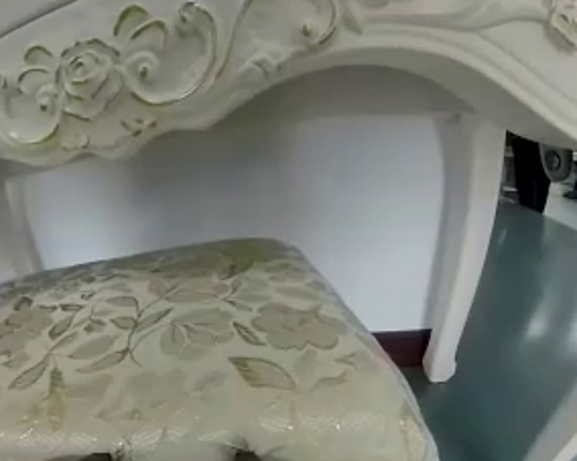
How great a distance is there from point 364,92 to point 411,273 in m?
0.352

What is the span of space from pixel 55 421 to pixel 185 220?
53.1 cm

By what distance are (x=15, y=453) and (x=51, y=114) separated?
16.4 cm

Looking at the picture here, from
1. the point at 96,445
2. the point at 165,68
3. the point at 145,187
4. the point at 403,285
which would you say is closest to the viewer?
the point at 96,445

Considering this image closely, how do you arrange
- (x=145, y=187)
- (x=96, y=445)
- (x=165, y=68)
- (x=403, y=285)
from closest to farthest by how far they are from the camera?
(x=96, y=445)
(x=165, y=68)
(x=145, y=187)
(x=403, y=285)

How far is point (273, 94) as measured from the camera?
53.9 cm

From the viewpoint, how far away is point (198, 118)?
0.497 ft

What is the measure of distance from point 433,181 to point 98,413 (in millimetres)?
653

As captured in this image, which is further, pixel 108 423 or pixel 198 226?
pixel 198 226

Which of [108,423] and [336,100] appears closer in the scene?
[108,423]

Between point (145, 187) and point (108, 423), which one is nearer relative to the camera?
point (108, 423)

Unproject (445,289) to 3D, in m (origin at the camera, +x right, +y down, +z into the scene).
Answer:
(0.311, 0.101, 0.616)

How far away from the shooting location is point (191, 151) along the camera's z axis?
54.9 centimetres

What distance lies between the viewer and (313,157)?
1.903ft

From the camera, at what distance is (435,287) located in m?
0.675

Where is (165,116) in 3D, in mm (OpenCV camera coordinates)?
(-56, -58, 144)

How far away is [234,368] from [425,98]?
1.984 ft

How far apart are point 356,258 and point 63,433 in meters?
0.610

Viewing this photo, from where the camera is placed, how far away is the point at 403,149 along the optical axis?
0.593 meters

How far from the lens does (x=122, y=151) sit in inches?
5.93

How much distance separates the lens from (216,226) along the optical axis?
59.1 centimetres

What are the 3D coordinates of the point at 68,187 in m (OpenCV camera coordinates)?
(-0.431, -0.111, 0.528)

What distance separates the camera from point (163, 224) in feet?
1.893
